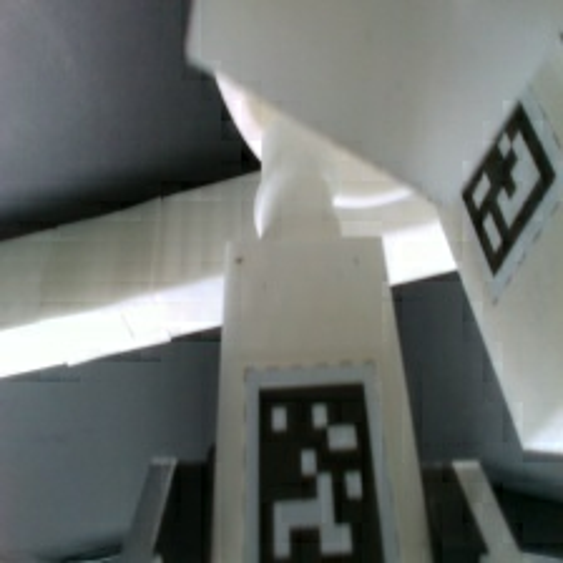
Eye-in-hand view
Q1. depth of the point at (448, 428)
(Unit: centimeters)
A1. 31.2 centimeters

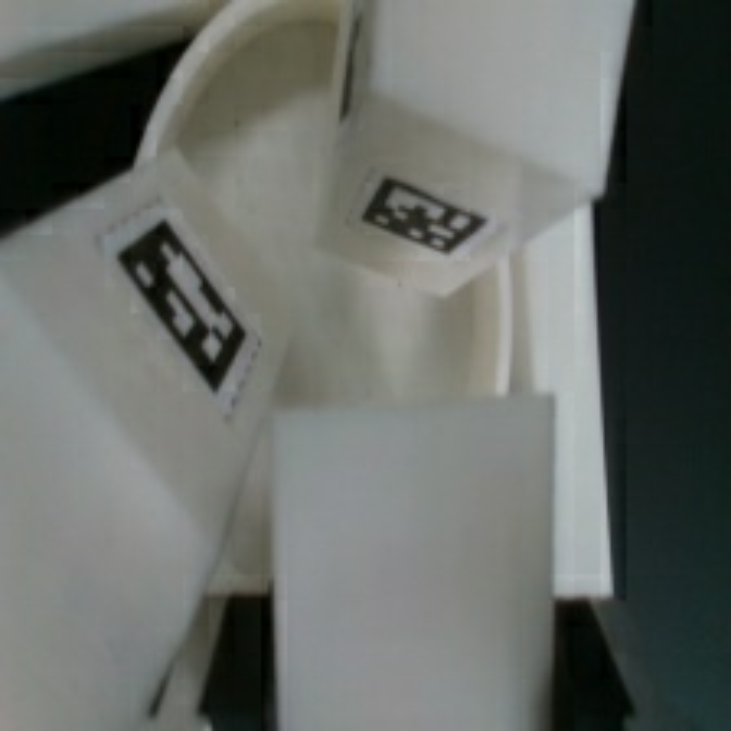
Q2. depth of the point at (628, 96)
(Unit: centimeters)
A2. 17.6 centimeters

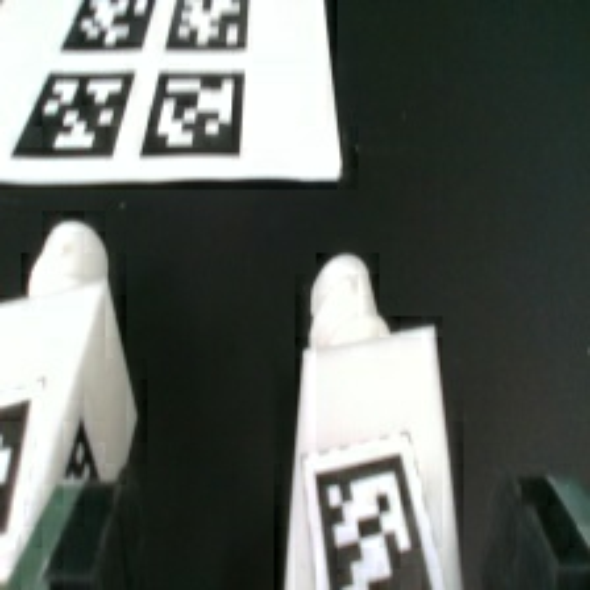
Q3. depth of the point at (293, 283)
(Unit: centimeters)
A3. 16.8 centimeters

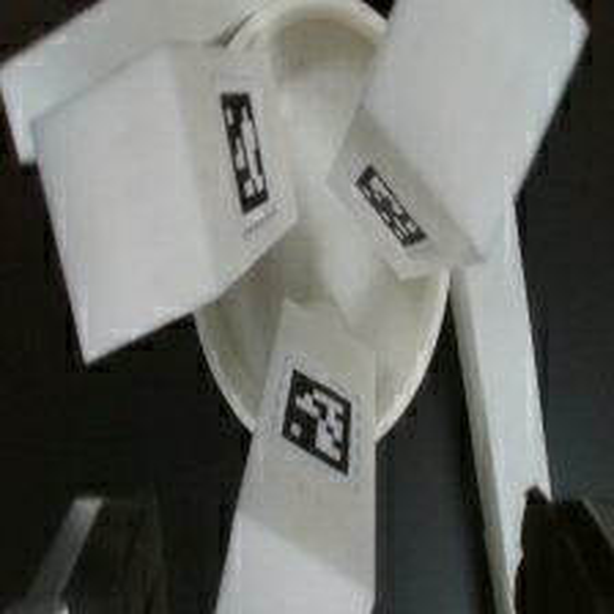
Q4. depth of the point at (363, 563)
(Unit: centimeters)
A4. 10.6 centimeters

